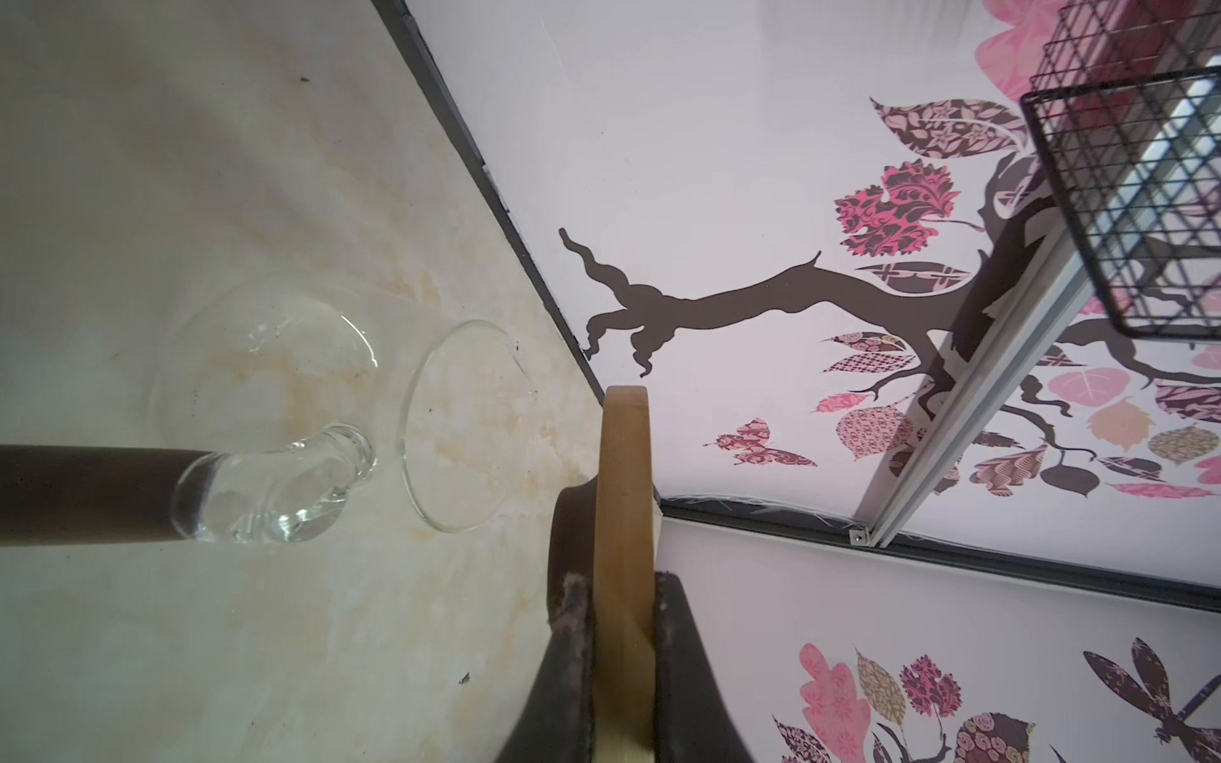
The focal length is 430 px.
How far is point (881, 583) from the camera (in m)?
0.818
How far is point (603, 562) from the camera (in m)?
0.082
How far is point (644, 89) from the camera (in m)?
0.296
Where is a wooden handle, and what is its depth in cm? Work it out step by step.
Location: (625, 660)
Edge pixels: (593, 574), (653, 574)
Apparent size = 653 - 593 = 60 px
Real size ≈ 1.1 cm
Distance = focal length · real size / apparent size = 430 · 1.1 / 60 = 7.9 cm
